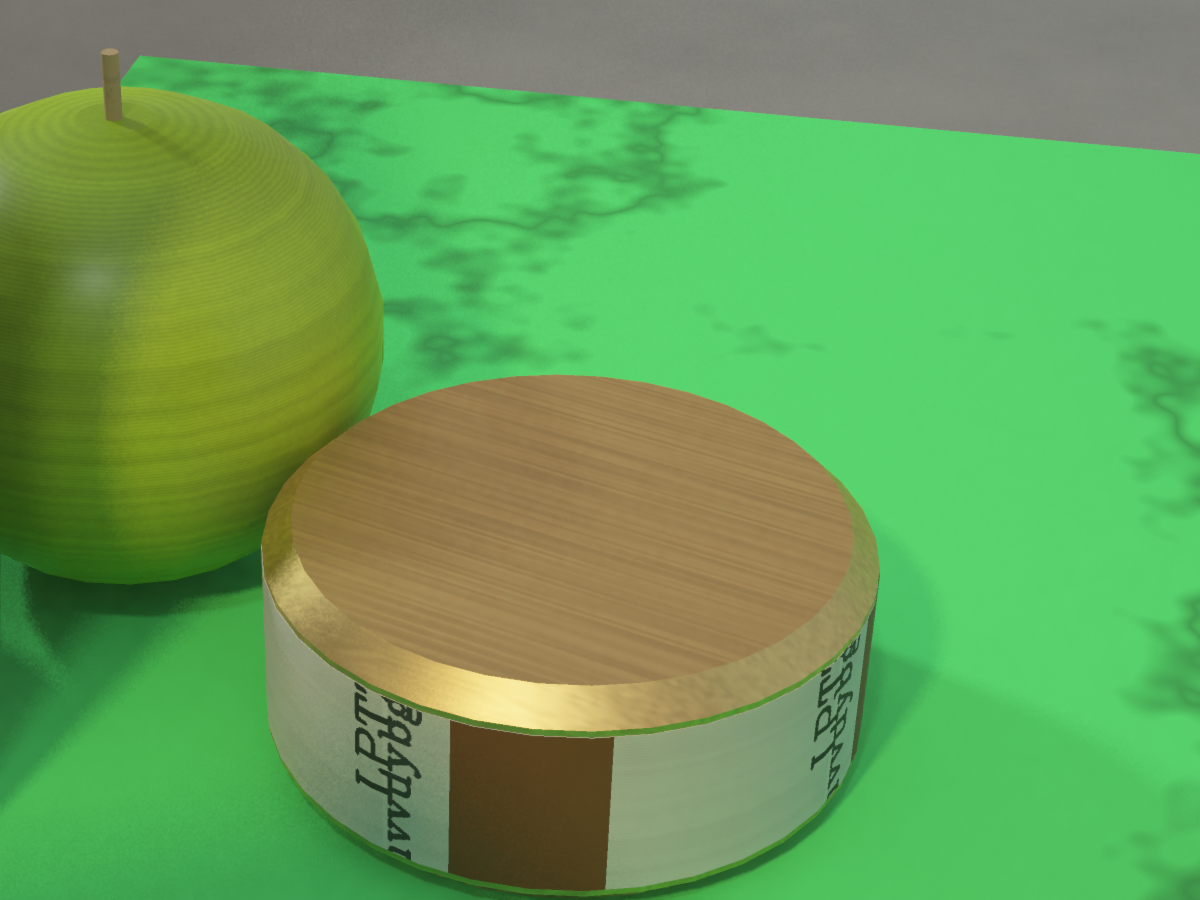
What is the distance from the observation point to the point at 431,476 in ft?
1.129

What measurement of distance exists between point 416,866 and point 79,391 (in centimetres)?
8.0

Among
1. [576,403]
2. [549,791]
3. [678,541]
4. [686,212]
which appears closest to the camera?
[549,791]

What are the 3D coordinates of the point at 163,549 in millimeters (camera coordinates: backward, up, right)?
(-354, -14, -63)

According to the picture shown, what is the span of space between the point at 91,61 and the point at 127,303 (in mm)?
231

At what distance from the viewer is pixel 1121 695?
14.41 inches

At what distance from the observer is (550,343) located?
1.475ft

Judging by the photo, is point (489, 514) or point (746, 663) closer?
point (746, 663)

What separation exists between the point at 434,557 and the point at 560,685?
1.26 inches

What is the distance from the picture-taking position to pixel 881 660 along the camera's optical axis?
37.1 cm

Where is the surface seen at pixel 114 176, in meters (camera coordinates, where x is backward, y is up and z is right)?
(-0.343, 0.038, -0.068)

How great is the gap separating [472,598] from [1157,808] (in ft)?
0.336

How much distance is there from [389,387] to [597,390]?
0.251 feet

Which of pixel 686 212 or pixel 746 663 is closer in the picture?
pixel 746 663

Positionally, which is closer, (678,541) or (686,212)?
(678,541)

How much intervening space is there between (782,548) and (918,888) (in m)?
0.049

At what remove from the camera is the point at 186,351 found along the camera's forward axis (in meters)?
0.338

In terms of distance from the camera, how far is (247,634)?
37.0 cm

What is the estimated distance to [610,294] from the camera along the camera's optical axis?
467mm

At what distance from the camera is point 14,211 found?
0.340 meters

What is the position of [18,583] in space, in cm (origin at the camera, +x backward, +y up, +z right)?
(-37.8, -2.1, -8.9)

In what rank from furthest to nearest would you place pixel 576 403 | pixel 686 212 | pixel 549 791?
pixel 686 212, pixel 576 403, pixel 549 791

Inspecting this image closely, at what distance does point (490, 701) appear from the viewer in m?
0.305
